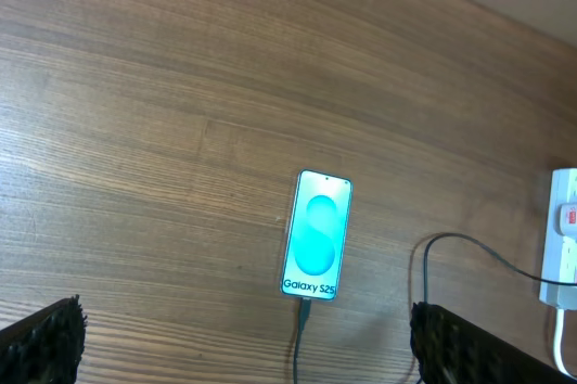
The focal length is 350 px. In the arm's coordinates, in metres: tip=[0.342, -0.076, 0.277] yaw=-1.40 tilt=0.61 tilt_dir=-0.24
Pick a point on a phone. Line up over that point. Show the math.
Phone: at (317, 227)
Going straight down, the gripper lands at: (179, 253)
Offset right in the picture: about 0.158 m
Offset up in the picture: about 0.030 m
Picture right, in the arm's axes = (cos(yaw), sin(yaw)) = (cos(-1.40), sin(-1.40)) = (0.170, -0.985)
Picture up, in the arm's axes = (-sin(yaw), cos(yaw)) = (0.985, 0.170)
Move = offset right * picture right + offset up * picture up = 0.158 * (0.170, -0.985) + 0.030 * (0.985, 0.170) = (0.056, -0.151) m
New position = tip + move = (0.342, -0.076) + (0.056, -0.151) = (0.398, -0.227) m
Length of the move = sqrt(0.056^2 + (-0.151)^2) = 0.161 m
Lined up already (within 0.02 m)? 0.161 >= 0.02, so no
